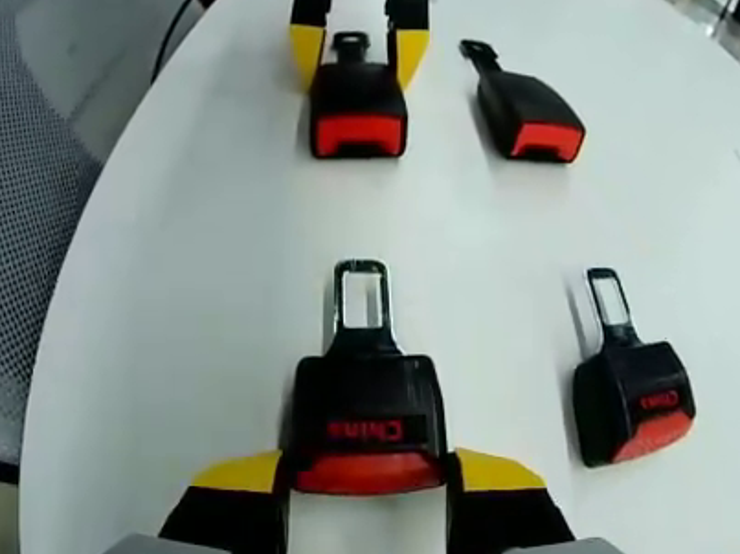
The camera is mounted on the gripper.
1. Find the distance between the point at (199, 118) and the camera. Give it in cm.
21.8 centimeters from the camera.
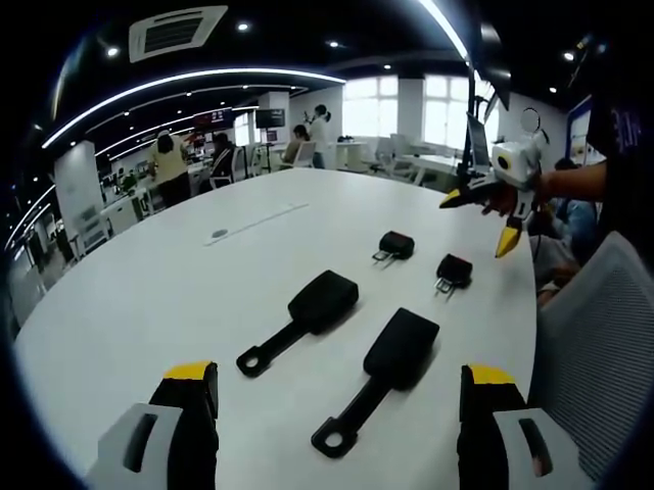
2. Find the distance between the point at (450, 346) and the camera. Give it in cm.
20.0 centimeters from the camera.
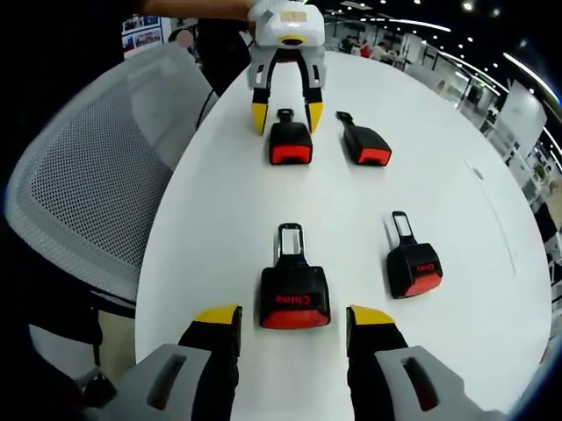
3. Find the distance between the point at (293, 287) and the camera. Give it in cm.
11.8 centimeters from the camera.
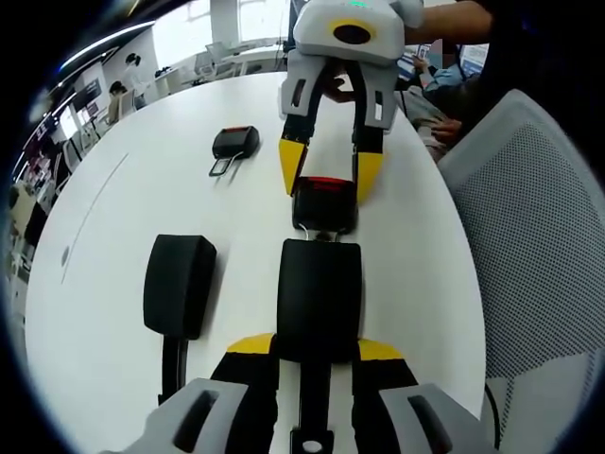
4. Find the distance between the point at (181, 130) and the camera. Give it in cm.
26.3 centimeters from the camera.
